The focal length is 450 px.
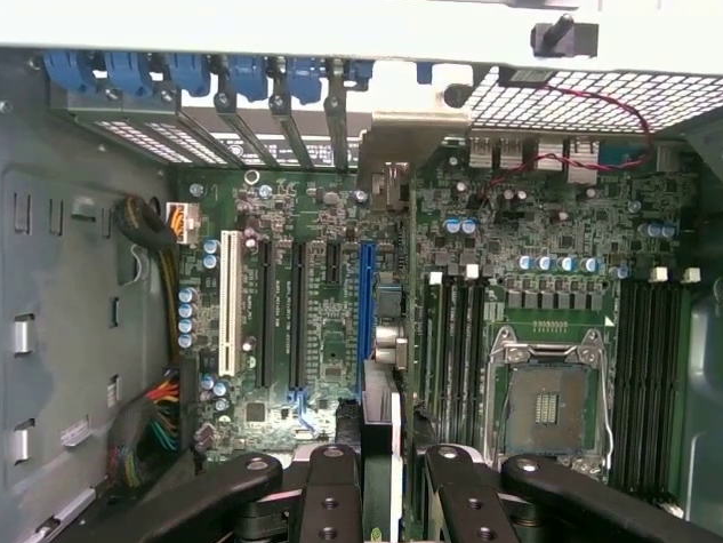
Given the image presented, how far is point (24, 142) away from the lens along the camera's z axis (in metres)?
0.153

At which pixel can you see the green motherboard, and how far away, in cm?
(321, 340), 27.7 cm

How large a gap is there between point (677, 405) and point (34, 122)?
1.206 ft

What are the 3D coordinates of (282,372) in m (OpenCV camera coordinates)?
(-0.048, 0.062, 0.276)

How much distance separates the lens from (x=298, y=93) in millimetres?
158

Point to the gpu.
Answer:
[383, 438]

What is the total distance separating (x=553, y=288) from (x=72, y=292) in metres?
0.257

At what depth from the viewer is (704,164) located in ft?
0.893

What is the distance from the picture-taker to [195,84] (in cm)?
15.5

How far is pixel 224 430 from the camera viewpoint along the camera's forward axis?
276mm

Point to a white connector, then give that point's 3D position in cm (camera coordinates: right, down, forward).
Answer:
(230, 301), at (-7.7, 1.8, 26.4)

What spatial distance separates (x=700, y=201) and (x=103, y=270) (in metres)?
0.340

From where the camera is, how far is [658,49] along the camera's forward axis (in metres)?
0.126

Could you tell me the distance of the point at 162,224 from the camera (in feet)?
0.789

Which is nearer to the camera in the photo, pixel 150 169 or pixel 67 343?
pixel 67 343

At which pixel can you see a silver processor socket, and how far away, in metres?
(549, 392), 0.279 metres

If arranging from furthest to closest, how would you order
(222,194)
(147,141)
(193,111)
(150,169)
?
(222,194)
(150,169)
(147,141)
(193,111)

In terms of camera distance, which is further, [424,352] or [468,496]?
[424,352]

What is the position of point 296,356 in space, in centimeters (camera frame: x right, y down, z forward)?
(-4.0, 5.2, 27.5)

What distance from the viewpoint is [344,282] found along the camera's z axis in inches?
10.86

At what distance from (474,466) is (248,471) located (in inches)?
1.95
